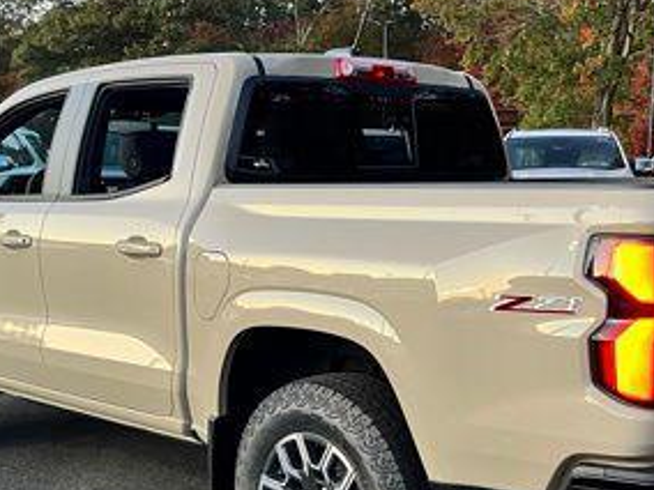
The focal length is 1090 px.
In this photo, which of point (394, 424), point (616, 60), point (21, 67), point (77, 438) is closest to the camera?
point (394, 424)

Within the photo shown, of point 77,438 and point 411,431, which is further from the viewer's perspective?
point 77,438

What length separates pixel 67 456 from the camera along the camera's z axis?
5740 mm

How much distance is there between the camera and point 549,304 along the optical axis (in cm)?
281

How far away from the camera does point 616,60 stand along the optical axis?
30367 millimetres

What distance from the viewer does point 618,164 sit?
13556 mm

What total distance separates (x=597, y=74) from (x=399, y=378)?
28999 mm

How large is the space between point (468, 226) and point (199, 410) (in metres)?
1.42

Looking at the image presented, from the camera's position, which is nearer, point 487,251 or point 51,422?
point 487,251

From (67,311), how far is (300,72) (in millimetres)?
1364

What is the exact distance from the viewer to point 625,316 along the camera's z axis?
2717mm

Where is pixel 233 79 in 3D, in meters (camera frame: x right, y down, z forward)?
(-0.34, -0.60, 4.08)

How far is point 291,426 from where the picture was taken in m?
3.55

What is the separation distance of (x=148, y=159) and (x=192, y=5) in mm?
66619

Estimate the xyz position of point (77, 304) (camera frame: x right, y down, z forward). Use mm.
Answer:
(-1011, 247, 4458)

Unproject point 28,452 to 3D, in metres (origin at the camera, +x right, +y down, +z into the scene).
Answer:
(-1.60, 1.11, 5.84)

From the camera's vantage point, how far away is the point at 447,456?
308 centimetres

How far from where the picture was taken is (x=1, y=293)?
4.88 meters

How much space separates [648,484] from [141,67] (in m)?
2.67

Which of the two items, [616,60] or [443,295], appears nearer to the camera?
[443,295]

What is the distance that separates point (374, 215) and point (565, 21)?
2804 centimetres

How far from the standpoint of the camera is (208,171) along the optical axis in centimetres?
400

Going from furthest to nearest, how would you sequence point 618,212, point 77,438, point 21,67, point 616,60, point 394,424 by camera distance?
point 21,67 > point 616,60 > point 77,438 > point 394,424 > point 618,212
